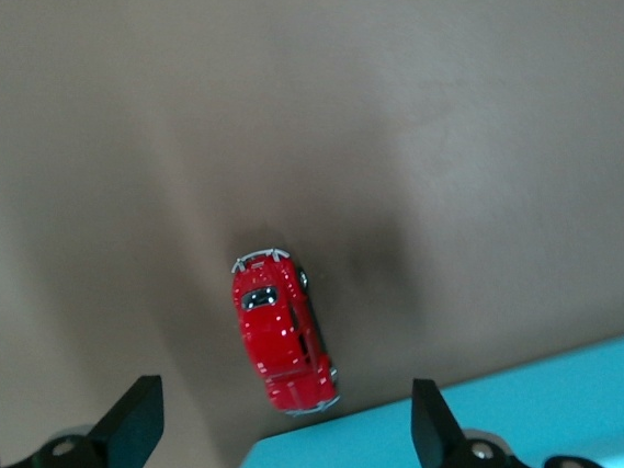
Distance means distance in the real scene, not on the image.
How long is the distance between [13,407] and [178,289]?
0.588 ft

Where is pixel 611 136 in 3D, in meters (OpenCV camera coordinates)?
(0.170, -0.055, 0.236)

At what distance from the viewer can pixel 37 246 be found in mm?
306

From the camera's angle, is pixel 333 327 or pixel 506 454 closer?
pixel 506 454

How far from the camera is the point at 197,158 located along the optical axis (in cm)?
27.5

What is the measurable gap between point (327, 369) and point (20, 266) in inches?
9.26

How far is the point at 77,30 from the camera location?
0.270m

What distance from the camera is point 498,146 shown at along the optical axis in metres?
0.246

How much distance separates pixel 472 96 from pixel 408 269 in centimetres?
10.9

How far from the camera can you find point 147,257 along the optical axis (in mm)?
294

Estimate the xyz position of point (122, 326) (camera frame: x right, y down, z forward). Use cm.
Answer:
(-13.7, 6.7, 30.8)

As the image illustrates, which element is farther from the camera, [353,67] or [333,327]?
[333,327]

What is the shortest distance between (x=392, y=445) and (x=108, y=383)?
21.5 cm

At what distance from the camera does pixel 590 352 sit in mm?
253

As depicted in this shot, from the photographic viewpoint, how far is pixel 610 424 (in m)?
0.191

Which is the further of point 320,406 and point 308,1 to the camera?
point 320,406

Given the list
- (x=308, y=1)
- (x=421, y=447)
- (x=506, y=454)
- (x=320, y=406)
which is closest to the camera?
(x=506, y=454)

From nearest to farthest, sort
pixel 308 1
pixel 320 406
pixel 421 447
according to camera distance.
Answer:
pixel 421 447 → pixel 308 1 → pixel 320 406

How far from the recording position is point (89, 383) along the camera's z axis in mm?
322

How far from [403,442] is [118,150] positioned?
0.254m

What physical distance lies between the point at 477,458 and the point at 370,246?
6.92 inches

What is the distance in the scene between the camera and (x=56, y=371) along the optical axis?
324 millimetres

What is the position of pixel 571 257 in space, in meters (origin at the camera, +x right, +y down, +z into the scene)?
(0.157, 0.014, 0.252)
